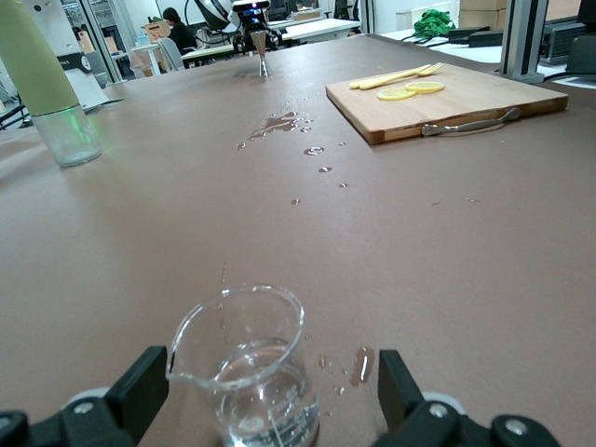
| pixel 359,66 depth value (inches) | 36.2 |
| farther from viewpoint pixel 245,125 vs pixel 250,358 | pixel 245,125 |
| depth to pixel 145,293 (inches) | 10.0 |
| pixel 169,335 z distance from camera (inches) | 8.4 |
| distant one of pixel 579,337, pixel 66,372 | pixel 66,372 |
